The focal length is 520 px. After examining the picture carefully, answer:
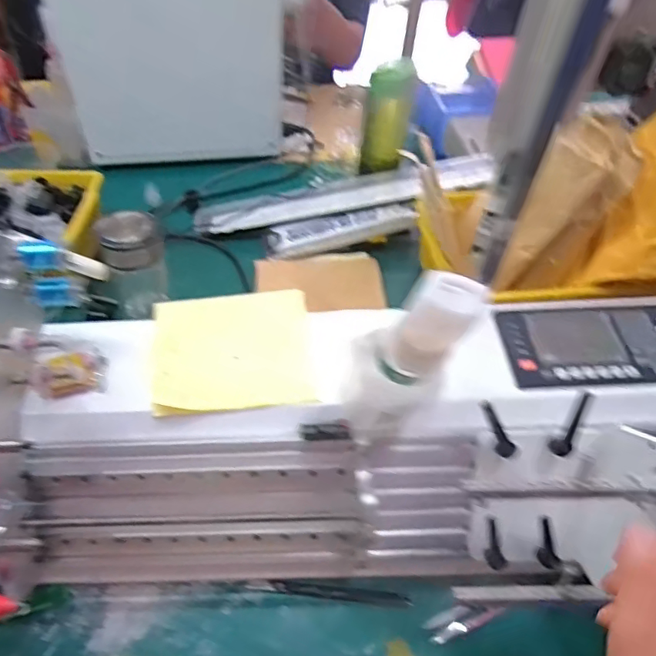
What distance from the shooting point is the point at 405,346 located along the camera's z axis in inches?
12.69

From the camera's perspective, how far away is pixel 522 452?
45.9 centimetres

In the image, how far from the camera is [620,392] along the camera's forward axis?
1.630ft

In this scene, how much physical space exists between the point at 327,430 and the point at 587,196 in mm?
394

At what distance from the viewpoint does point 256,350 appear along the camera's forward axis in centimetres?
51.0

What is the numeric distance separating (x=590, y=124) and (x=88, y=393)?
0.624m

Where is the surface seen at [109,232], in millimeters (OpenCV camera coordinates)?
(-248, -104, 582)

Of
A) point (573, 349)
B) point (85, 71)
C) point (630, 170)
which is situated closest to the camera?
point (573, 349)

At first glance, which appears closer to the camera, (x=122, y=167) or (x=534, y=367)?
(x=534, y=367)

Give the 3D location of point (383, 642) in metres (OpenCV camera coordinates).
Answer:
(0.053, 0.294, 0.447)

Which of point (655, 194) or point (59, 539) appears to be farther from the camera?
point (655, 194)

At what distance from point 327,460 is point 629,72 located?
2.302 ft

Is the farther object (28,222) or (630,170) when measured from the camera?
(28,222)

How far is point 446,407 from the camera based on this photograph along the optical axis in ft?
1.529

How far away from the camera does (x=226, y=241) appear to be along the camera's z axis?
87.2 centimetres

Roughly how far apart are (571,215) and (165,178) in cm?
77.6

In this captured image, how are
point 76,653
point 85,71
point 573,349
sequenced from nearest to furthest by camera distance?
point 76,653 < point 573,349 < point 85,71

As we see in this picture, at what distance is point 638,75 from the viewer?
0.837 m

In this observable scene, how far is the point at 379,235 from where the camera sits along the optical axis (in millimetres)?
863

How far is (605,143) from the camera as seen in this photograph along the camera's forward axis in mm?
656

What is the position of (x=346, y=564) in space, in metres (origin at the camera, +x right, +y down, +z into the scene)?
(0.017, 0.222, 0.456)

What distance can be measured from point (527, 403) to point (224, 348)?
279 millimetres

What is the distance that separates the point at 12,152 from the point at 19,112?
102 millimetres
